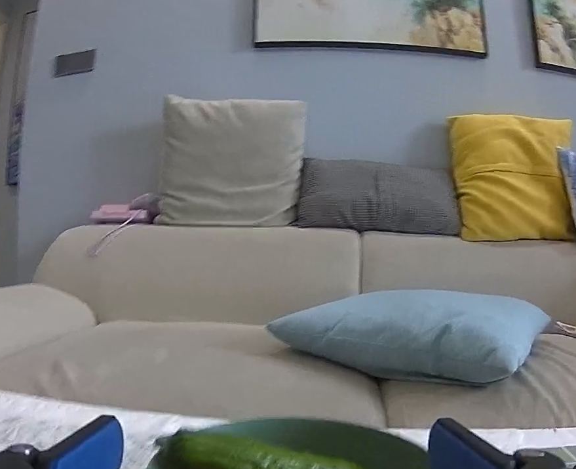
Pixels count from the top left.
In this image, the depth of the surface at (161, 60) is roughly 1.63 metres.
Seen from the camera, the surface at (381, 126) lies at a depth of 1.56 metres.
The camera is separated from the surface at (314, 195) by 1.47 metres.
